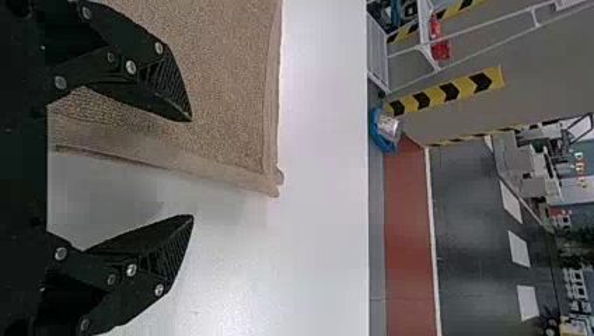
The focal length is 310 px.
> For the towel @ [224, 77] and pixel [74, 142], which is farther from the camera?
towel @ [224, 77]
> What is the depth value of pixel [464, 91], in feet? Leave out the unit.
6.5
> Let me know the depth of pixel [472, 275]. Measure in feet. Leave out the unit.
11.4
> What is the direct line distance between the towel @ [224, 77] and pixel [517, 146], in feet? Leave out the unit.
25.2
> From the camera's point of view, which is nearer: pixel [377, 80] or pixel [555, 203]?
pixel [377, 80]
